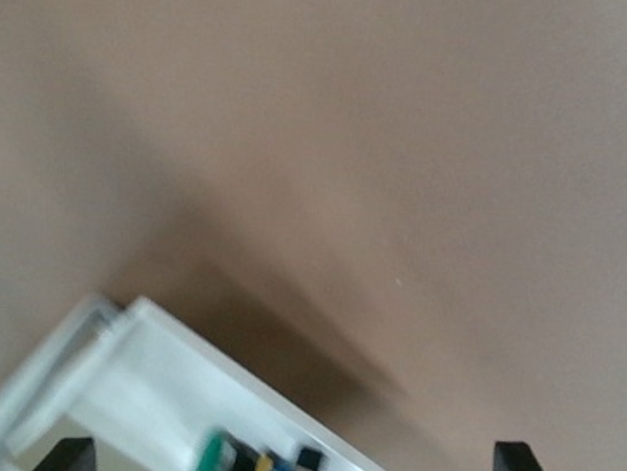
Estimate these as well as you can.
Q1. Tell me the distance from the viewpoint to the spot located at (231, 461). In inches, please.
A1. 18.7 in

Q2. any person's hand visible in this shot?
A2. No, none visible

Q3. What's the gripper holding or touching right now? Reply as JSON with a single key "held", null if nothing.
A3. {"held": null}

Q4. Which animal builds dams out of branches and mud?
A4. The beaver

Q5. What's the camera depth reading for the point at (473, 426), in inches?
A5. 21.2 in

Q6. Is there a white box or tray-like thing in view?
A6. Yes, there's a white tray-like thing in the lower left.

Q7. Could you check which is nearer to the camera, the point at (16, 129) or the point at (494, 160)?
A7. the point at (494, 160)

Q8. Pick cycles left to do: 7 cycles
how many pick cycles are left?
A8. 7 cycles

